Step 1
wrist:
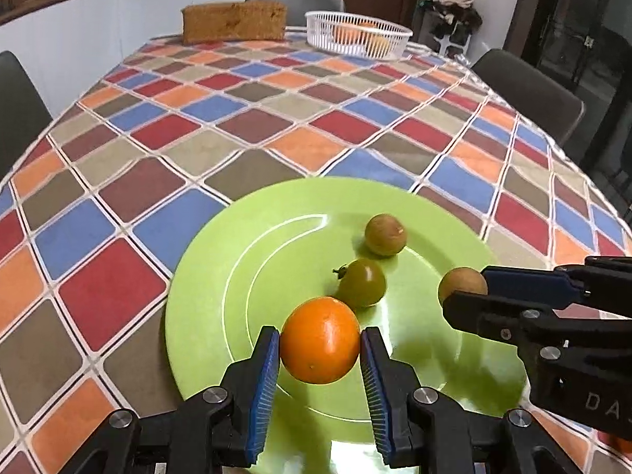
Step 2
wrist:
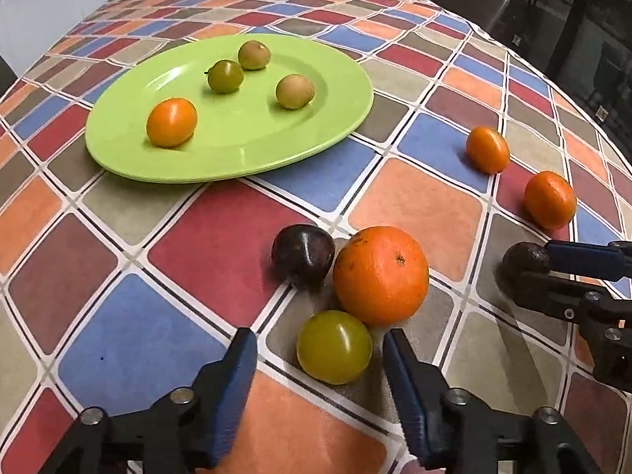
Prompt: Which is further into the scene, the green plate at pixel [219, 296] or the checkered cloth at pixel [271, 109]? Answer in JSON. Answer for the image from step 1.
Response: {"value": "checkered cloth"}

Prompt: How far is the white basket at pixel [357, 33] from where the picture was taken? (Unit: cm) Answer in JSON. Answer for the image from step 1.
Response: {"value_cm": 57.5}

